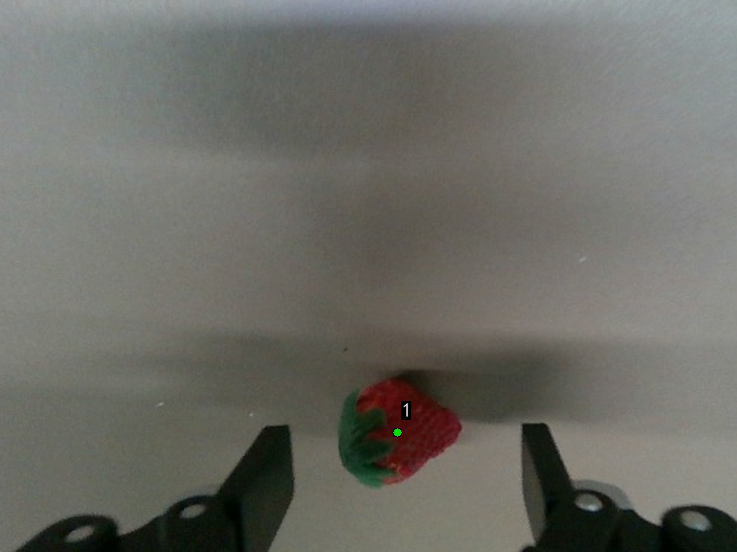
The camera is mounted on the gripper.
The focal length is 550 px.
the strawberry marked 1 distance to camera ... 16 cm
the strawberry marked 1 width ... 3 cm
